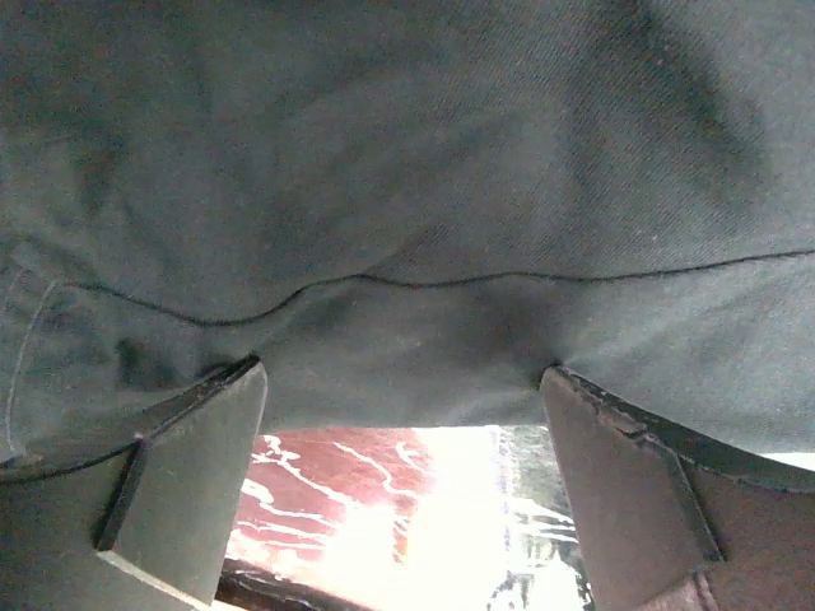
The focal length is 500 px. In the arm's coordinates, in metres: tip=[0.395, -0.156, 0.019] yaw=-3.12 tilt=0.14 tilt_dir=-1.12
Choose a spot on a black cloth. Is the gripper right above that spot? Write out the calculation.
Black cloth: at (417, 203)
Going straight down, the gripper lands at: (403, 372)
Offset right in the image ≈ 0.002 m
Offset up in the image ≈ 0.055 m
Image right, in the arm's axes = (cos(yaw), sin(yaw)) = (cos(-3.12), sin(-3.12)) = (-1.000, -0.022)
Image up, in the arm's axes = (-sin(yaw), cos(yaw)) = (0.022, -1.000)
Move = offset right × image right + offset up × image up = 0.002 × (-1.000, -0.022) + 0.055 × (0.022, -1.000) = (-0.001, -0.055) m
Goal = tip + move = (0.395, -0.156) + (-0.001, -0.055) = (0.394, -0.211) m
Distance to move = √((-0.001)² + (-0.055)²) = 0.055 m
Lined up (within 0.02 m)? 0.055 ≥ 0.02, so no
